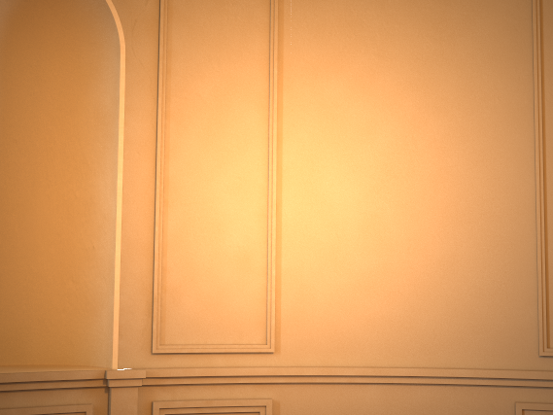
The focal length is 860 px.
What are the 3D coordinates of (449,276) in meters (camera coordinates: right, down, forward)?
(1.01, 0.40, 5.03)

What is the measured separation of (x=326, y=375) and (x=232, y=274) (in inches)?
31.3

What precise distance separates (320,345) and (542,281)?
52.1 inches

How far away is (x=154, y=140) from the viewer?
16.1 ft

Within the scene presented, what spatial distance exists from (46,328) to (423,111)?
2.55m

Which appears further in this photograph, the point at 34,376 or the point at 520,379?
the point at 520,379

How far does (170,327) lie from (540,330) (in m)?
2.09

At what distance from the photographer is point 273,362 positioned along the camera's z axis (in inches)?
196

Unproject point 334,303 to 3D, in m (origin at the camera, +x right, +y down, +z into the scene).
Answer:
(0.34, 0.56, 5.04)

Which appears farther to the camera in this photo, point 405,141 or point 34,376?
point 405,141

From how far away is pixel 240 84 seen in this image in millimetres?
5100

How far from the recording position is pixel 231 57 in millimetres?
5105

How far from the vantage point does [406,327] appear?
16.5 ft

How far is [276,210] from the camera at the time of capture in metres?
5.06

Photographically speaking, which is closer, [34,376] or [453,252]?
[34,376]

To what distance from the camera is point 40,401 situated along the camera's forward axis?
4.50 m

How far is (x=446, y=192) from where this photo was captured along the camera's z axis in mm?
5085

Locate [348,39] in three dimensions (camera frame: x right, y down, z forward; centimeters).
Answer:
(43, -102, 522)

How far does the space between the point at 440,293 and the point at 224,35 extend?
1.98 m

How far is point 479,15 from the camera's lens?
16.9 ft

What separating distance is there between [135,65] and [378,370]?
7.33ft
